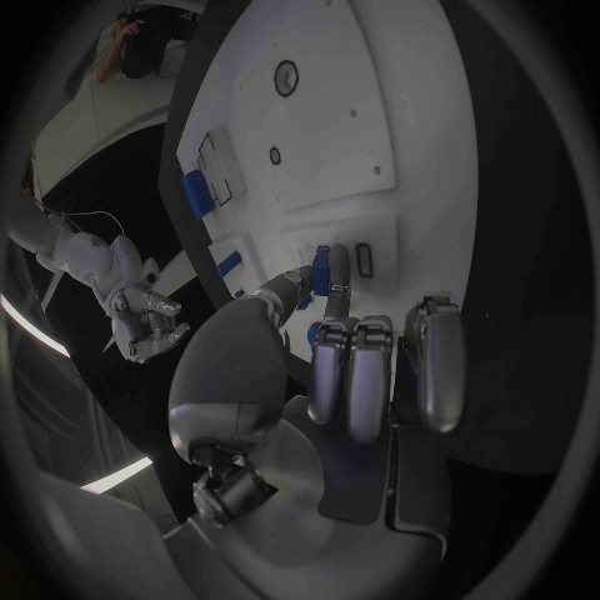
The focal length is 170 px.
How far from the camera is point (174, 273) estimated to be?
1250mm

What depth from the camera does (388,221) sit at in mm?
100

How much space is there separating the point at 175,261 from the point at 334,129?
161.7 cm

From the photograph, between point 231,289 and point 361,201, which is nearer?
point 361,201

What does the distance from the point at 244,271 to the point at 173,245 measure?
1368 millimetres

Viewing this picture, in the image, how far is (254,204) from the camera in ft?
0.603

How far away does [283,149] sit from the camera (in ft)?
0.380

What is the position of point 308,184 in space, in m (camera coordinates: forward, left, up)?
(0.121, -0.004, 0.073)

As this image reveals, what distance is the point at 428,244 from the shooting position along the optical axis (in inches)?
3.80

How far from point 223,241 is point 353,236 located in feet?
0.723

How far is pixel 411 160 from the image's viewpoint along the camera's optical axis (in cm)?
7.7

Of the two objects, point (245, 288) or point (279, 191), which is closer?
point (279, 191)

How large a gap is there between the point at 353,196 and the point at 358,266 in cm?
4.5

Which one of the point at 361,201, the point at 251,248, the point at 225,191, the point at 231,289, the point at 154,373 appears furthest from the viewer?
the point at 154,373

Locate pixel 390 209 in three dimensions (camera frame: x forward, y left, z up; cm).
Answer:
(10.2, -6.0, 5.1)

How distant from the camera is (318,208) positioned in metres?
0.138

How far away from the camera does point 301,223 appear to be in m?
0.157

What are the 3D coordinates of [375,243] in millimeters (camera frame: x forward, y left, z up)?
(113, -52, 34)

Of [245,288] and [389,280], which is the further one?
[245,288]

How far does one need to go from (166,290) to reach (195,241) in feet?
4.038

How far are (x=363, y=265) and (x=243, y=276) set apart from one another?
0.677 ft

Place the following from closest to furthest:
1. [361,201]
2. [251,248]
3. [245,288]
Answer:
[361,201], [251,248], [245,288]

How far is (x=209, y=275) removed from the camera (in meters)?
0.487
